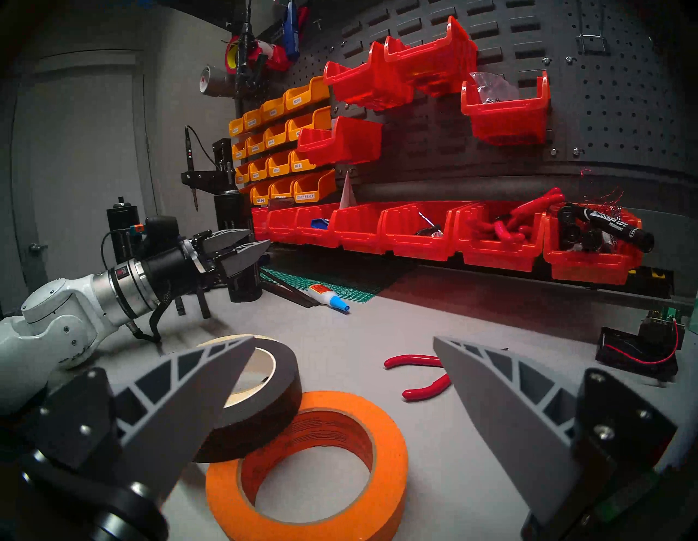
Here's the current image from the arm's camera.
Input: Can you tell how far the orange roll at (308, 465) is from the camera? Tell me briefly.
Output: Close to 172 mm.
Input: Can you tell how far the table at (472, 472) is from the camera? Tell me briefly.
Output: Close to 155 mm.
Input: Can you tell how far the surface at (90, 269) is from the camera? Tell me briefly.
Output: Close to 1687 mm.
